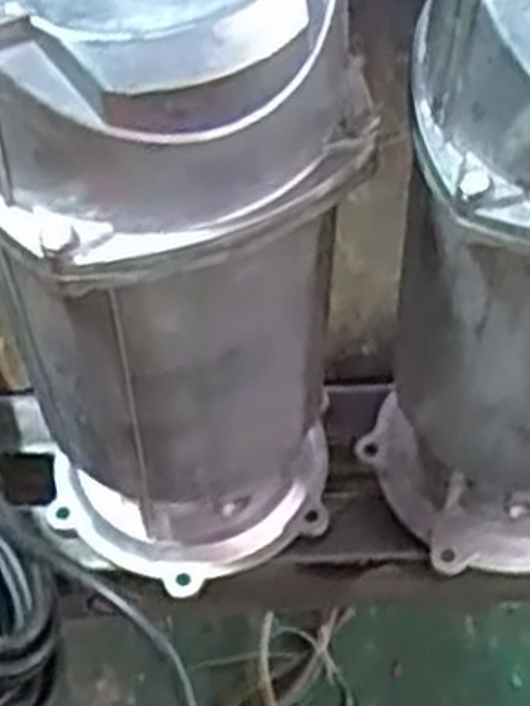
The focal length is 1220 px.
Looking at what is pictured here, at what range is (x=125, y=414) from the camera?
17.76 inches

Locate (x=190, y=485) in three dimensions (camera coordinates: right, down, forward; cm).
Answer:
(-2.9, 5.3, 48.5)

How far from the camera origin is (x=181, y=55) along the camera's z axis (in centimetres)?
32.6

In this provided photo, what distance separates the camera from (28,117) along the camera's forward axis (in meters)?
0.335

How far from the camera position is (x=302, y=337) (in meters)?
0.448

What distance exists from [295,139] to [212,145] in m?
0.031

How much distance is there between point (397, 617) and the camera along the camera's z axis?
135.6 cm

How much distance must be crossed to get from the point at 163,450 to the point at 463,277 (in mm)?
132

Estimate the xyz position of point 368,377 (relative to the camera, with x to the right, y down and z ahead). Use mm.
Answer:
(53, 13, 626)

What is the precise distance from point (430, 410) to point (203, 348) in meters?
0.128

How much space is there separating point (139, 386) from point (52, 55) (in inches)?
5.43

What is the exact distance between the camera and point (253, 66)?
0.331 m

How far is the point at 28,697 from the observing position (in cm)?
50.2

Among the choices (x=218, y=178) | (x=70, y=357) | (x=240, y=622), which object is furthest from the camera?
(x=240, y=622)

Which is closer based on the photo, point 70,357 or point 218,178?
point 218,178

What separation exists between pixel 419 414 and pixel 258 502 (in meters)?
0.086

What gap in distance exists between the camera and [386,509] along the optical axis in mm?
584

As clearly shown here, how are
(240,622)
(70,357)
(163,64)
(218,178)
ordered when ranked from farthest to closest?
(240,622)
(70,357)
(218,178)
(163,64)

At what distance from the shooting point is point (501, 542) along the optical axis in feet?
1.802

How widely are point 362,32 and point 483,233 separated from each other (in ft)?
1.497

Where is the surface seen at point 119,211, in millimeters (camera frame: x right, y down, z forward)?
(-42, -41, 366)

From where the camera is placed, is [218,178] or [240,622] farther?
[240,622]
